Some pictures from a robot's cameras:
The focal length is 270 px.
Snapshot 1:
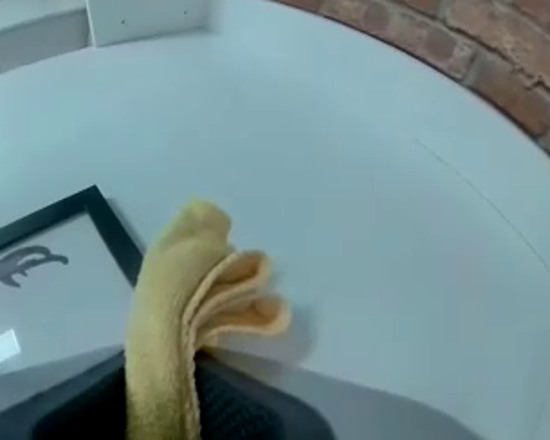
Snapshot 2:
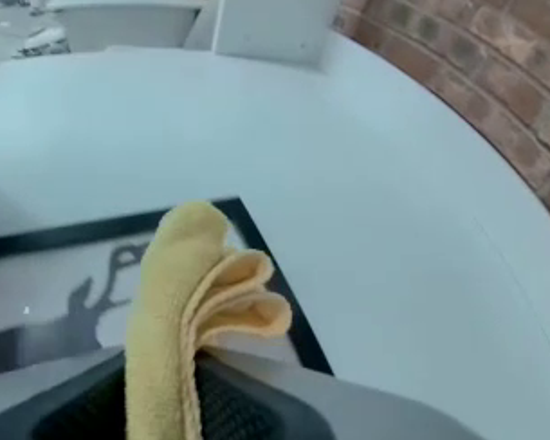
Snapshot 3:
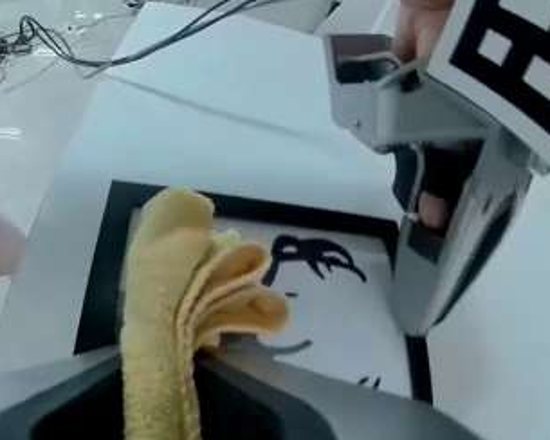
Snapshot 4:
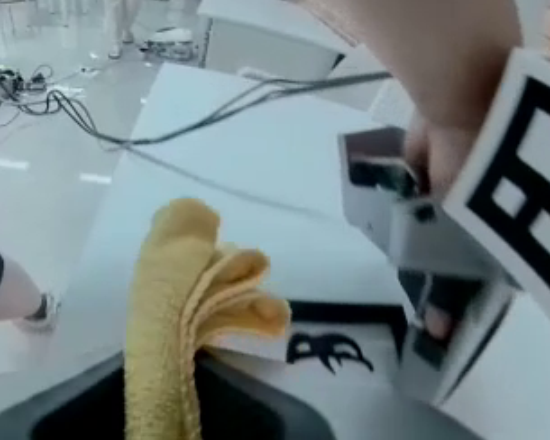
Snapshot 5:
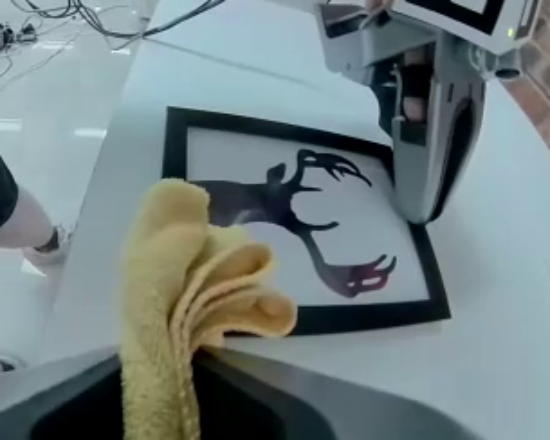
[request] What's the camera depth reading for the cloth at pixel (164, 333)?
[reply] 0.085 m
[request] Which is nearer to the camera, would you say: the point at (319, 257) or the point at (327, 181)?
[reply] The point at (319, 257)
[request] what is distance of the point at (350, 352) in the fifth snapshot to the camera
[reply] 0.157 m
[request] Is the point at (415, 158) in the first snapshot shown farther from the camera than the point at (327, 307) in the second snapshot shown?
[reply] Yep
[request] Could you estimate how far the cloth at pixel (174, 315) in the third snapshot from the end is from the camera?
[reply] 0.091 m
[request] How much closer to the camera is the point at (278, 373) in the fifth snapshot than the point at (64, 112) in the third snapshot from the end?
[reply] 0.845 m
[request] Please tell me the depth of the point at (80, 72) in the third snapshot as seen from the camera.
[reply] 1.082 m
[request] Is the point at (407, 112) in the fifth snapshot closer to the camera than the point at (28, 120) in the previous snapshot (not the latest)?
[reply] Yep
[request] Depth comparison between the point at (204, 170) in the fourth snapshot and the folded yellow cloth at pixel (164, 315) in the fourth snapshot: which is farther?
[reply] The point at (204, 170) in the fourth snapshot
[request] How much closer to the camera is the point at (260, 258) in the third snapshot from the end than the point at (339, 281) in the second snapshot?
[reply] 0.086 m
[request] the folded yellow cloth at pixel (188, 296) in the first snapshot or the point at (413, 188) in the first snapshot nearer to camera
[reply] The folded yellow cloth at pixel (188, 296) in the first snapshot
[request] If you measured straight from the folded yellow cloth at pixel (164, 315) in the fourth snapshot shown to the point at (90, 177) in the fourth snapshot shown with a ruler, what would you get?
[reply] 1.181 m
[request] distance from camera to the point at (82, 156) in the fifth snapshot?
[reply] 0.858 m
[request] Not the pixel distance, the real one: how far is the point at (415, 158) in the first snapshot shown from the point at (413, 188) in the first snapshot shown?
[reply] 0.059 m
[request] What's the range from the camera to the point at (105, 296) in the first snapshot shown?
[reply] 0.123 m
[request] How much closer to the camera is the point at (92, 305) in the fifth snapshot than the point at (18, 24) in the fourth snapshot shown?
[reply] 1.429 m
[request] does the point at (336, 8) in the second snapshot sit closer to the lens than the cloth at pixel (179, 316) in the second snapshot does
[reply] Nope
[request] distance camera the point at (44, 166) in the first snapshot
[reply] 0.160 m
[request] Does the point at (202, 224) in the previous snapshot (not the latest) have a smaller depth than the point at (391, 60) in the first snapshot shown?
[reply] Yep
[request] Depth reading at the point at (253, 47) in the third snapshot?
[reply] 0.305 m
